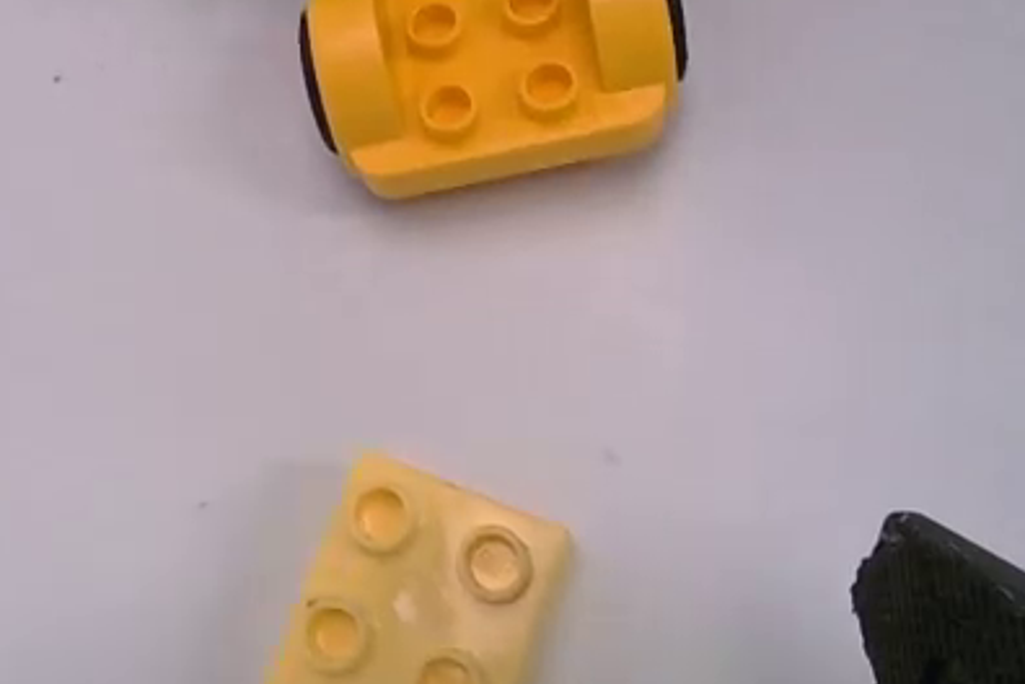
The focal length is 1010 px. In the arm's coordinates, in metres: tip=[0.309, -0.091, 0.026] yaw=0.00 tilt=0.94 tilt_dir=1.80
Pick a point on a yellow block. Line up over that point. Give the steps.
Yellow block: pixel (397, 682)
Where the gripper would land: (470, 600)
Gap right in the image ≈ -0.010 m
Gap up in the image ≈ -0.010 m
Image right, in the arm's axes = (cos(yaw), sin(yaw)) = (cos(0.00), sin(0.00)) = (1.000, 0.000)
Image up, in the arm's axes = (-sin(yaw), cos(yaw)) = (0.000, 1.000)
Move = gap right × image right + gap up × image up = -0.010 × (1.000, 0.000) + (-0.010) × (0.000, 1.000) = (-0.010, -0.010) m
Goal = tip + move = (0.309, -0.091) + (-0.010, -0.010) = (0.299, -0.101) m
Distance to move = √((-0.010)² + (-0.010)²) = 0.014 m
Lined up to begin with (within 0.02 m)? 0.014 < 0.02, so yes
